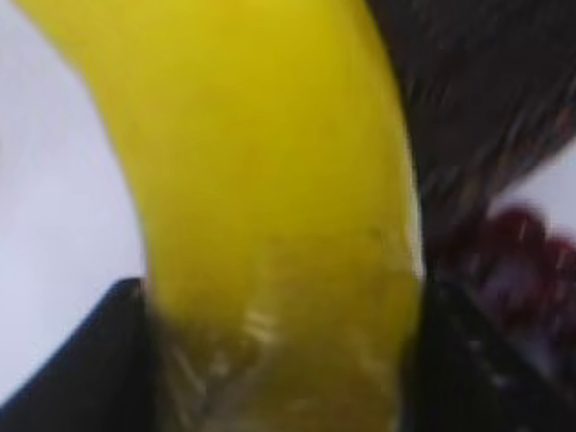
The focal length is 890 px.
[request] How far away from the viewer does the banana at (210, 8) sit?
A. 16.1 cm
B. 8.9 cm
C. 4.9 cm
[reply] B
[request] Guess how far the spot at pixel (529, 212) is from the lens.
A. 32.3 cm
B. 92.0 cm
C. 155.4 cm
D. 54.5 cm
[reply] A
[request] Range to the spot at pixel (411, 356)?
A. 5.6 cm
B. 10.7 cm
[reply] B
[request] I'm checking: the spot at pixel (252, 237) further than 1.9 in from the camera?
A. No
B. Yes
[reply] B
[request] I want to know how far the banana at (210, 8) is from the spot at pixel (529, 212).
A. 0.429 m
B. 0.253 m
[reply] B
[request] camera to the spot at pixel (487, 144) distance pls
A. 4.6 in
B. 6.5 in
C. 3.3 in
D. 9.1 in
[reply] D
